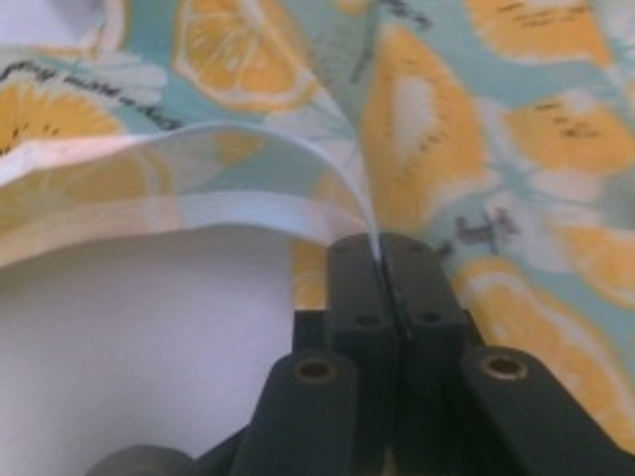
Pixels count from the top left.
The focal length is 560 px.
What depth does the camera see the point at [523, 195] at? Depth: 12.8 centimeters.
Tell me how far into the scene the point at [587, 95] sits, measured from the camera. 13.4 centimeters from the camera.
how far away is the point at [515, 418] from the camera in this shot 6.3 centimeters or so.
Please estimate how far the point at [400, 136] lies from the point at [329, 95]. It comes to 3.0 centimeters.
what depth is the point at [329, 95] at The point at [329, 95] sits about 15.8 centimeters away.
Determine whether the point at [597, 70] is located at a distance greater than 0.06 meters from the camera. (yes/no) yes
